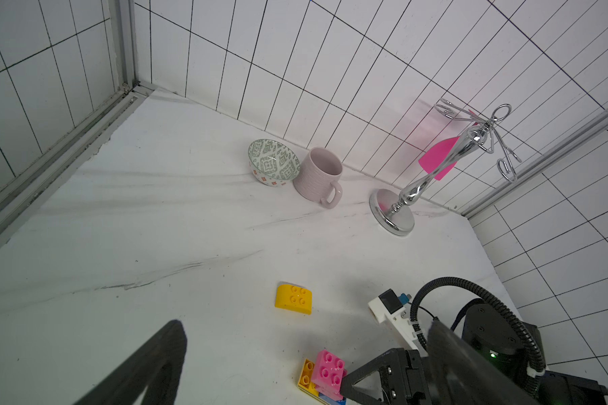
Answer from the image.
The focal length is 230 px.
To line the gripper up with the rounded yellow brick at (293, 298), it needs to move 2.2 cm left.
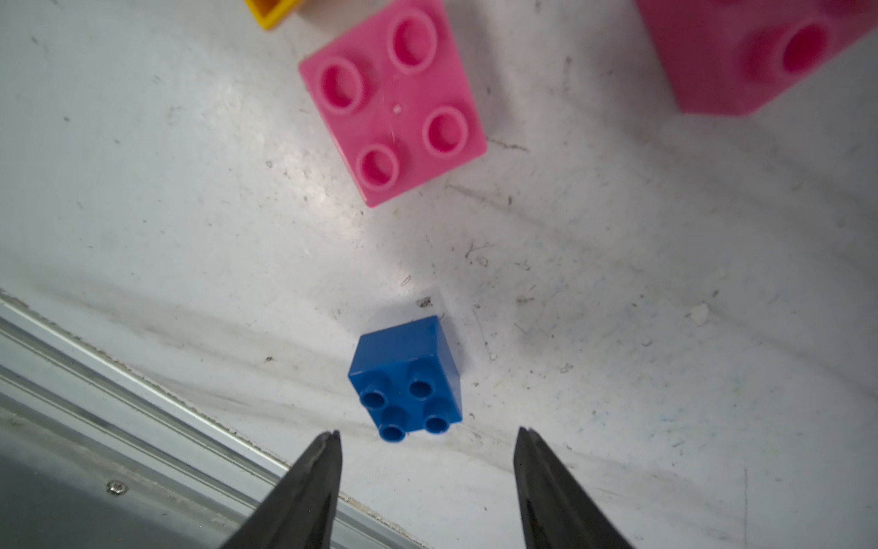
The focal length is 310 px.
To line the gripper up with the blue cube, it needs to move 0.6 cm left.
